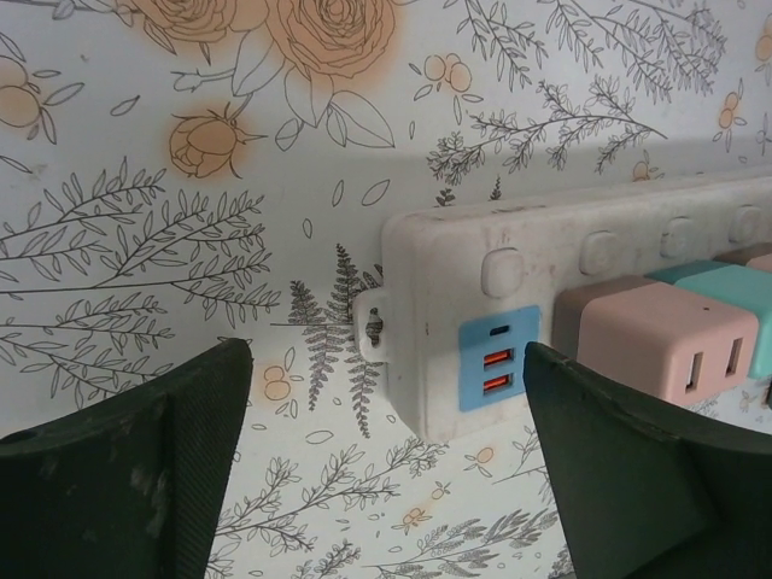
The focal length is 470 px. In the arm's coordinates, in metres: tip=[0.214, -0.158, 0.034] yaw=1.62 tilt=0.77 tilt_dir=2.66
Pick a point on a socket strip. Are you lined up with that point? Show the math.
Socket strip: at (446, 303)
Going straight down, the gripper lands at: (359, 331)
Offset right in the picture ~ 0.020 m
Offset up in the picture ~ 0.014 m
Picture right, in the arm's axes = (cos(yaw), sin(yaw)) = (cos(1.62), sin(1.62)) = (-0.049, 0.999)
Picture up, in the arm's axes = (-sin(yaw), cos(yaw)) = (-0.999, -0.049)
Move = offset right * picture right + offset up * picture up = 0.020 * (-0.049, 0.999) + 0.014 * (-0.999, -0.049) = (-0.015, 0.019) m
New position = tip + move = (0.214, -0.158) + (-0.015, 0.019) = (0.199, -0.139) m
Length of the move = sqrt((-0.015)**2 + 0.019**2) = 0.024 m
Lined up (within 0.02 m)? 0.024 >= 0.02, so no
